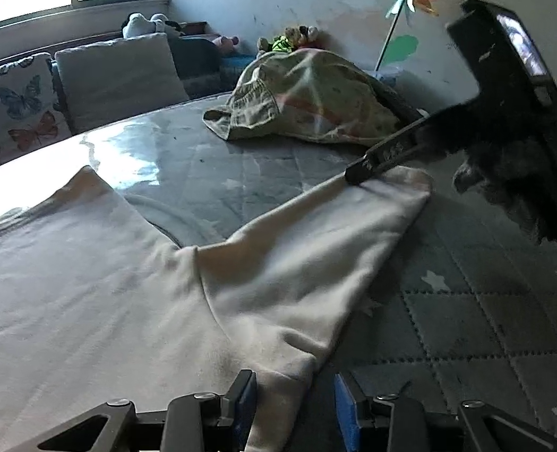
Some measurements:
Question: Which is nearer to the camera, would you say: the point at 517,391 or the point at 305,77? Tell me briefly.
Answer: That's the point at 517,391.

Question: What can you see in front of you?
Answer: A cream garment lies on a dark padded surface, with a bunched-up greenish cloth and some cushions further back.

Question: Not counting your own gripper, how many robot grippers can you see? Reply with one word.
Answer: One

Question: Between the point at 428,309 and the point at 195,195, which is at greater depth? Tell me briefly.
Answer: The farther one is the point at 195,195.

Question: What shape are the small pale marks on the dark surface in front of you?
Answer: They are star-shaped.

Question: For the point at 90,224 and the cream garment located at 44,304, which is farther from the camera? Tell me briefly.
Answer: Farther: the point at 90,224

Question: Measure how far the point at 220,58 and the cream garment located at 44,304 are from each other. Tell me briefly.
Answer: About 2.156m apart.

